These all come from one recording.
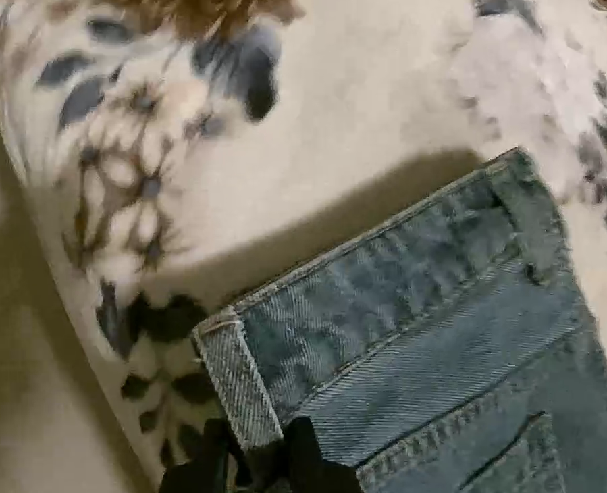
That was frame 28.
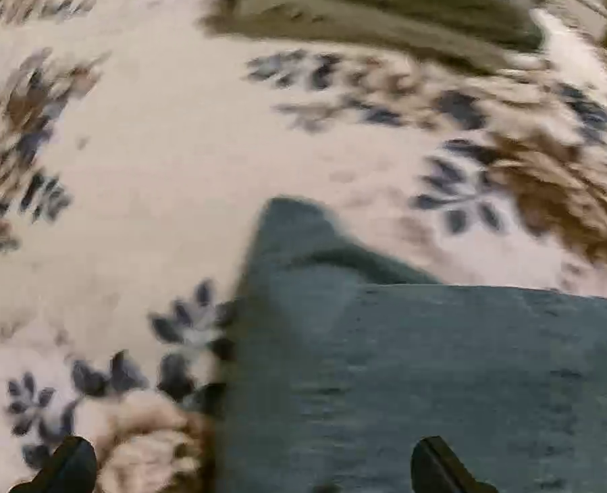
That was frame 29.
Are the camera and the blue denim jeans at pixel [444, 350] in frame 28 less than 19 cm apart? yes
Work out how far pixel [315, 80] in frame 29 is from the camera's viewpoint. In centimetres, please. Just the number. 30.9
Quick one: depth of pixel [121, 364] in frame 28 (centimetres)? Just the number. 15.5
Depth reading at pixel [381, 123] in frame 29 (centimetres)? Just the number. 28.7
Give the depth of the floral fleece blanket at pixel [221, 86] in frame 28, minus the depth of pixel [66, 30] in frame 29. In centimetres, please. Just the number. -16.8
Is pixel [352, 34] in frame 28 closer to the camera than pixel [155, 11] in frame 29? yes
